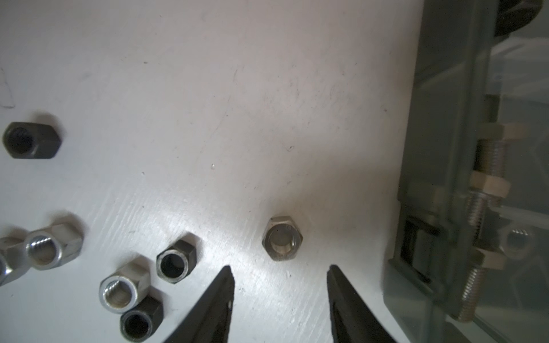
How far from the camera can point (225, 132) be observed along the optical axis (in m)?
0.128

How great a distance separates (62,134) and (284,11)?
163 millimetres

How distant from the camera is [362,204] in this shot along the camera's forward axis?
0.136 meters

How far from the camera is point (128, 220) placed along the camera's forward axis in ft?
0.422

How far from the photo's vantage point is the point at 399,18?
13.1cm

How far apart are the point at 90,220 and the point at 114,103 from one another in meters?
0.074

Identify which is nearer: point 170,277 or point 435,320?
point 435,320

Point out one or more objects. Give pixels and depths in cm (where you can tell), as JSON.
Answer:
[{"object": "silver nut", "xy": [282, 238], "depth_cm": 12.8}, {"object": "desk", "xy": [208, 104], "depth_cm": 12.7}, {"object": "case", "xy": [440, 133]}]

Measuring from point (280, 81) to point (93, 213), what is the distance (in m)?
0.149

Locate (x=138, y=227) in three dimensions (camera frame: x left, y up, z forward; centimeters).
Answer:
(9.6, -3.8, 12.9)

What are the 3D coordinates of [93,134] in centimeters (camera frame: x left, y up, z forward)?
(12.2, 2.0, 12.4)

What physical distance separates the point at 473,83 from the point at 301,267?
135mm

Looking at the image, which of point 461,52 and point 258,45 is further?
point 258,45

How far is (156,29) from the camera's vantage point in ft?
0.405

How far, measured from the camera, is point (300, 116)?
0.130m

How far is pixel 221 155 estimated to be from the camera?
12.9 centimetres

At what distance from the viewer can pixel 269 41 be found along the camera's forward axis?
127mm
